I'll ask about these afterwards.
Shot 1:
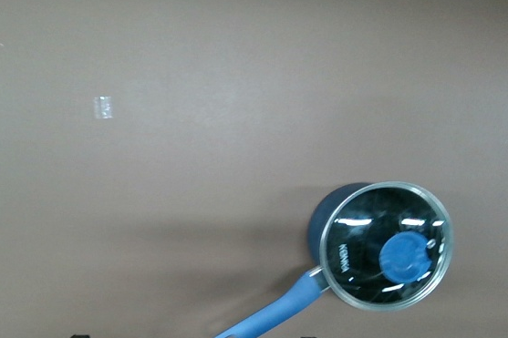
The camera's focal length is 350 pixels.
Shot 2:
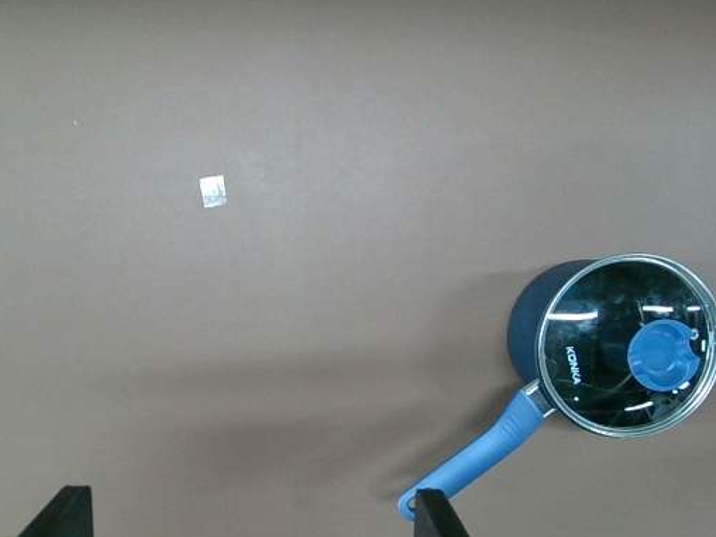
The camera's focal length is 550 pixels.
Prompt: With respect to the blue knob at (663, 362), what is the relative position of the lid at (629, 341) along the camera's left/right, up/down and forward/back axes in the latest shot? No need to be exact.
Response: left 17 millimeters / up 16 millimeters / forward 19 millimeters

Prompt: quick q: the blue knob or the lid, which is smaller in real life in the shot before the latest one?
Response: the blue knob

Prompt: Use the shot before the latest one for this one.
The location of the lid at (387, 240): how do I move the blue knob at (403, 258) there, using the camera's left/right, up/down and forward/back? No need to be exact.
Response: left 5 millimeters / up 19 millimeters / forward 31 millimeters

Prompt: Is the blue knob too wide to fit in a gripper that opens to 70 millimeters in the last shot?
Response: nope

